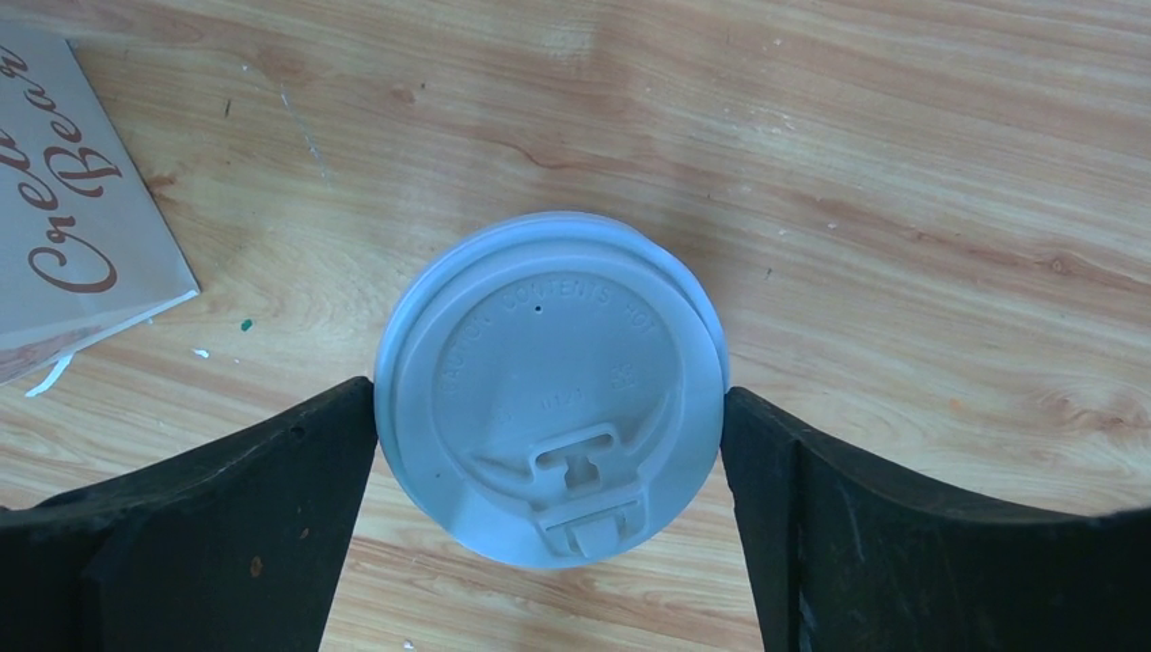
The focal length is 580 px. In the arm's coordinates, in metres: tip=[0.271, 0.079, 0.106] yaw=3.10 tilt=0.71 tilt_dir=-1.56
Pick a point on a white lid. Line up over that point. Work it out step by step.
White lid: pixel (550, 409)
Spot straight below the gripper: (546, 393)
Offset right in the image ≈ 0.002 m
Offset up in the image ≈ 0.000 m
Image right, in the arm's axes = (cos(yaw), sin(yaw)) = (cos(3.10), sin(3.10)) = (-0.999, 0.042)
Image up, in the arm's axes = (-sin(yaw), cos(yaw)) = (-0.042, -0.999)
Move = offset right × image right + offset up × image up = 0.002 × (-0.999, 0.042) + 0.000 × (-0.042, -0.999) = (-0.002, 0.000) m
Target = tip + move = (0.271, 0.079) + (-0.002, 0.000) = (0.269, 0.079) m
Length of the move = √((-0.002)² + 0.000²) = 0.002 m
Lined up to begin with (within 0.02 m)? 0.002 < 0.02, so yes
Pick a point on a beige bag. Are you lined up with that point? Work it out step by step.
Beige bag: pixel (68, 204)
Spot straight below the gripper: (546, 393)
Offset right in the image ≈ -0.166 m
Offset up in the image ≈ 0.051 m
Image right, in the arm's axes = (cos(yaw), sin(yaw)) = (cos(3.10), sin(3.10)) = (-0.999, 0.042)
Image up, in the arm's axes = (-sin(yaw), cos(yaw)) = (-0.042, -0.999)
Move = offset right × image right + offset up × image up = -0.166 × (-0.999, 0.042) + 0.051 × (-0.042, -0.999) = (0.164, -0.058) m
Target = tip + move = (0.271, 0.079) + (0.164, -0.058) = (0.435, 0.021) m
Length of the move = √(0.164² + (-0.058)²) = 0.174 m
Lined up (within 0.02 m)? 0.174 ≥ 0.02, so no
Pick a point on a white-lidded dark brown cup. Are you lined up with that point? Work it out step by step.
White-lidded dark brown cup: pixel (546, 356)
Spot straight below the gripper: (546, 393)
Offset right in the image ≈ 0.001 m
Offset up in the image ≈ 0.013 m
Image right, in the arm's axes = (cos(yaw), sin(yaw)) = (cos(3.10), sin(3.10)) = (-0.999, 0.042)
Image up, in the arm's axes = (-sin(yaw), cos(yaw)) = (-0.042, -0.999)
Move = offset right × image right + offset up × image up = 0.001 × (-0.999, 0.042) + 0.013 × (-0.042, -0.999) = (-0.002, -0.013) m
Target = tip + move = (0.271, 0.079) + (-0.002, -0.013) = (0.269, 0.066) m
Length of the move = √((-0.002)² + (-0.013)²) = 0.013 m
Lined up (within 0.02 m)? 0.013 < 0.02, so yes
